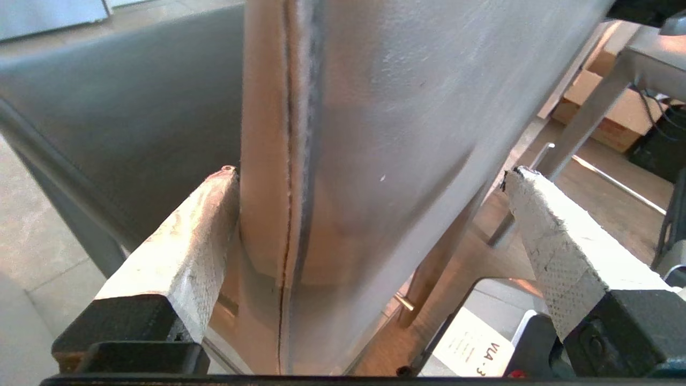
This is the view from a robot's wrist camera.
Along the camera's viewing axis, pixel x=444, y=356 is 524 mm out.
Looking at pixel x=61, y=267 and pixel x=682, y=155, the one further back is pixel x=682, y=155.
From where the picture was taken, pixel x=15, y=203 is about 882 mm away.
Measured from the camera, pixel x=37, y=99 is 300 mm away.
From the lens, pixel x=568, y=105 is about 1415 mm away.
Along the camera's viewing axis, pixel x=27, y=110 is 292 mm out.
